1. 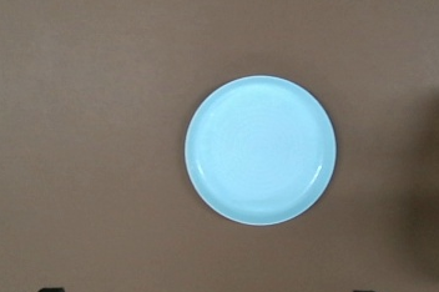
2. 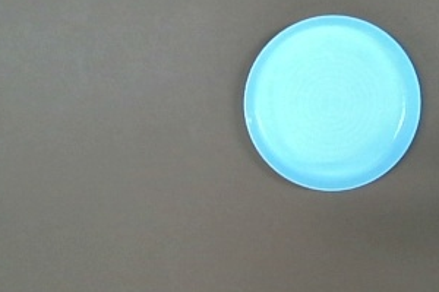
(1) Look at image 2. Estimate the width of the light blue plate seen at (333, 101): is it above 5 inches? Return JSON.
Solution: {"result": true}
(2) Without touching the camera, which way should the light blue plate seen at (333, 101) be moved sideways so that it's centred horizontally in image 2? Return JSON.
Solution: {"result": "left"}
